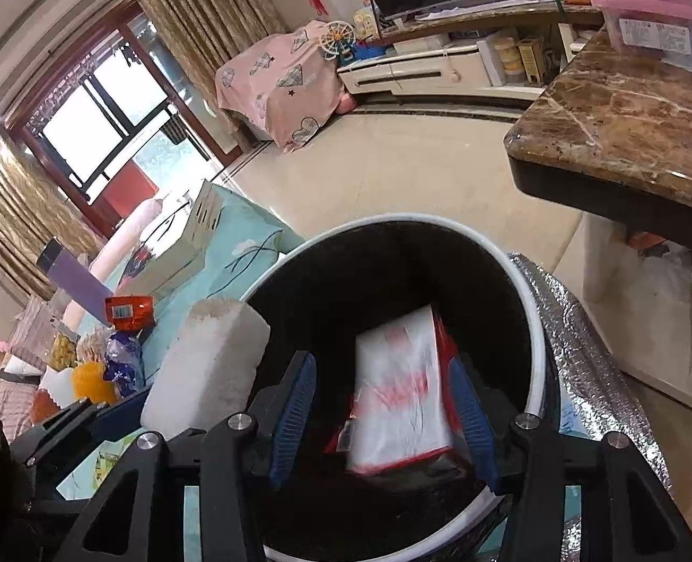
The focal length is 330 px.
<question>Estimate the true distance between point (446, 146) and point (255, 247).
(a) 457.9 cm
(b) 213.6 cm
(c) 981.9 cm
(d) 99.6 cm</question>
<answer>d</answer>
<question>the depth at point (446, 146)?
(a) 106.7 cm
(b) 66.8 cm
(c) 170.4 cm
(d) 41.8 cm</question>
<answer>a</answer>
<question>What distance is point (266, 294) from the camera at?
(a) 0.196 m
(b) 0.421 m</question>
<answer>a</answer>
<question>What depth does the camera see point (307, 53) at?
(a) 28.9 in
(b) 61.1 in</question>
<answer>b</answer>
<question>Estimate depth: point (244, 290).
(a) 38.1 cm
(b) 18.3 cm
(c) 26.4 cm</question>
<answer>c</answer>
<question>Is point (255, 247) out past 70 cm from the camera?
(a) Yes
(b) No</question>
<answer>b</answer>
